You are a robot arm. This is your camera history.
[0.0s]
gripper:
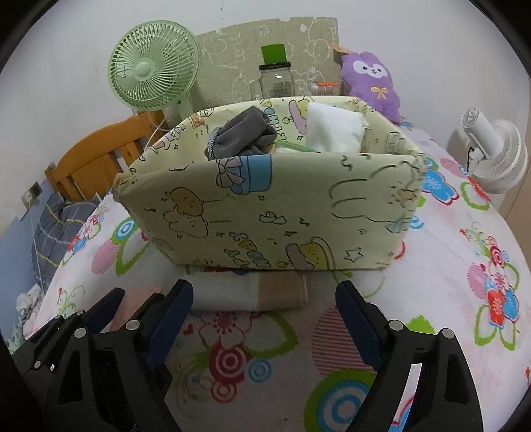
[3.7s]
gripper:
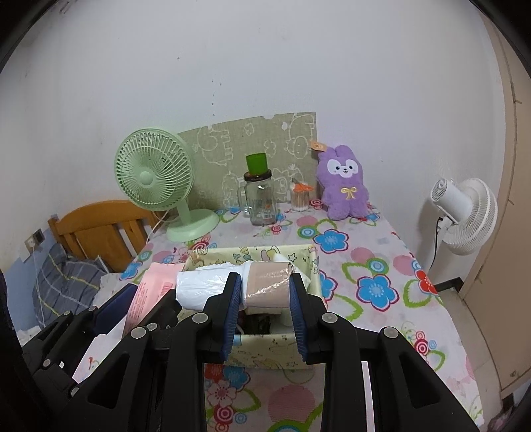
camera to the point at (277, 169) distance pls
Estimated at 62.0 cm.
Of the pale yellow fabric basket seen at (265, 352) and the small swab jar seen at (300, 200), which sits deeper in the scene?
The small swab jar is further away.
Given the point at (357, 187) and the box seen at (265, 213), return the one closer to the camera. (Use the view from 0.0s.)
The point at (357, 187), I think.
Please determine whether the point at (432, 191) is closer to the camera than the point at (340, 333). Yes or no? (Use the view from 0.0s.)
no
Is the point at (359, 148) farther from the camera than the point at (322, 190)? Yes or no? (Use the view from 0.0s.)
yes
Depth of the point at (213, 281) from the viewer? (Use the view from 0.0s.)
Depth: 14.7 cm.
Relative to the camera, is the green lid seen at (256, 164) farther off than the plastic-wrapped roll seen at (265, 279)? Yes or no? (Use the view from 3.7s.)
yes
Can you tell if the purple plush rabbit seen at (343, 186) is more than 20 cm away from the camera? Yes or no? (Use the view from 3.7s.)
yes
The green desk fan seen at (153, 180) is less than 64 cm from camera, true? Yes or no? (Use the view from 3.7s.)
yes
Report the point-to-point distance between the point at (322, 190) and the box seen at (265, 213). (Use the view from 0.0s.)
Approximately 3.4 cm.
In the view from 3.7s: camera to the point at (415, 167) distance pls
It's 56.6 cm away.
